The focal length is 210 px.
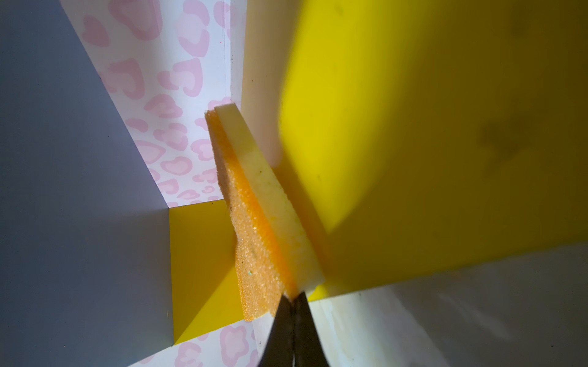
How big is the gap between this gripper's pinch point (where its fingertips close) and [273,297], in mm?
19

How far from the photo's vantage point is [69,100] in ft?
0.452

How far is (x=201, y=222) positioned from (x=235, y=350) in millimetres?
419

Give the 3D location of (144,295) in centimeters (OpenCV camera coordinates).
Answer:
(-15.0, 10.6, 20.9)

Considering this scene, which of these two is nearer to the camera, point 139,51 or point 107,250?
point 107,250

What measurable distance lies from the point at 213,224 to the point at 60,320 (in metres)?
0.275

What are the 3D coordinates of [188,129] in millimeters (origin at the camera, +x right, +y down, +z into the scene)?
(-232, -115, 460)

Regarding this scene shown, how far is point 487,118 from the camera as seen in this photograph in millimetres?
35

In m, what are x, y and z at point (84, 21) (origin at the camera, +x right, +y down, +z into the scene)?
(-0.284, -0.209, 0.281)

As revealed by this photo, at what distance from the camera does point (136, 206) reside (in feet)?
0.727

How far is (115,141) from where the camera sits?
0.639 feet

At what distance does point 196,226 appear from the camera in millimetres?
368

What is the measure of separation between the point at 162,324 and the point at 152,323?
0.118ft

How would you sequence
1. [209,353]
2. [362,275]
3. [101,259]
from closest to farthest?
1. [362,275]
2. [101,259]
3. [209,353]

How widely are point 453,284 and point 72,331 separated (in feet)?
0.580

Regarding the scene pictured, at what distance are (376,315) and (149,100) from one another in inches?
18.59

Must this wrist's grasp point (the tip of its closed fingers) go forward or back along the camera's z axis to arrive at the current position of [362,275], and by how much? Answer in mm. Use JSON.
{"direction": "back", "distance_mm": 22}

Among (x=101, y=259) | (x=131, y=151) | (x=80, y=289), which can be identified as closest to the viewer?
(x=80, y=289)

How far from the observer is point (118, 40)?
30.7 cm

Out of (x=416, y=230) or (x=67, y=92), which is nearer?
(x=416, y=230)

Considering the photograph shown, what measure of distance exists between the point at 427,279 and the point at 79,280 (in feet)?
0.587

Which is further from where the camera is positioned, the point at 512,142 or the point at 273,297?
the point at 273,297

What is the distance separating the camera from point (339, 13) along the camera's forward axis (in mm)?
65

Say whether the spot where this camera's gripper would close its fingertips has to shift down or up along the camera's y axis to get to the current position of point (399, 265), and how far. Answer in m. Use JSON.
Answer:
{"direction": "up", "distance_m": 0.029}

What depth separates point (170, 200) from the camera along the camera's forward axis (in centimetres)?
63.4

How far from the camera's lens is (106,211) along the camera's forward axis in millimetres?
161

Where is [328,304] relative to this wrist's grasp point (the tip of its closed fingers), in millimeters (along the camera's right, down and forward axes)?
(23, 18, 31)
